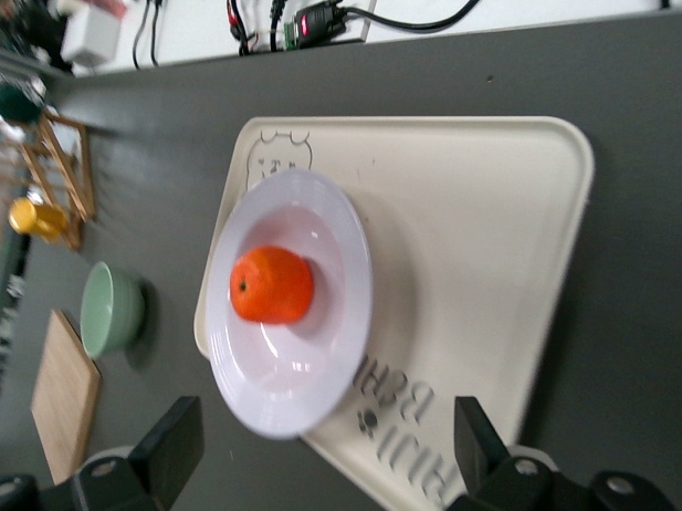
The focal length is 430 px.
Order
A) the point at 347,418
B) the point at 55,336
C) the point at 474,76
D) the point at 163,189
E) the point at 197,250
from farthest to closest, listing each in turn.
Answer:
the point at 55,336, the point at 163,189, the point at 197,250, the point at 347,418, the point at 474,76

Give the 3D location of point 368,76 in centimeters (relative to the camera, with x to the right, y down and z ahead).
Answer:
(2.4, -15.6, 37.5)

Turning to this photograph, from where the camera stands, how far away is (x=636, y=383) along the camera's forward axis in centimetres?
20.7

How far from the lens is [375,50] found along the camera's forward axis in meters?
0.373

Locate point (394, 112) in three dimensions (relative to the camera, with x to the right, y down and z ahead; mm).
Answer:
(43, -116, 347)

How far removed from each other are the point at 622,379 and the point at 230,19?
1.877ft

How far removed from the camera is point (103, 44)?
3.216ft

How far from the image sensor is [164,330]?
23.00 inches

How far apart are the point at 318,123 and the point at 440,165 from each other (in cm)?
14.5

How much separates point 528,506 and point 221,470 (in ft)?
1.410

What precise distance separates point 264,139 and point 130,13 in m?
0.718

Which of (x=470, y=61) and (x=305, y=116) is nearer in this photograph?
(x=470, y=61)

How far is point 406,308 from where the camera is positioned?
30.7 cm

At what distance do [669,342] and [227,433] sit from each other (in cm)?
39.9

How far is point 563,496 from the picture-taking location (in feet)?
0.320

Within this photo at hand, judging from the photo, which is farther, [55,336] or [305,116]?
[55,336]

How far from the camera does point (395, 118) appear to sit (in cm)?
33.0

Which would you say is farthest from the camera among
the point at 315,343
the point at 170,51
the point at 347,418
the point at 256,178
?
the point at 170,51

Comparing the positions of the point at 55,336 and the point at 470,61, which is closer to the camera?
the point at 470,61

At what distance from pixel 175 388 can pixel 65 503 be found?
477 mm

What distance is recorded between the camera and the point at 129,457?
0.116 metres

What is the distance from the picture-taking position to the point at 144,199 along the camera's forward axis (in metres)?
0.701

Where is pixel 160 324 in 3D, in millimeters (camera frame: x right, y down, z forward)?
(-250, 96, 595)
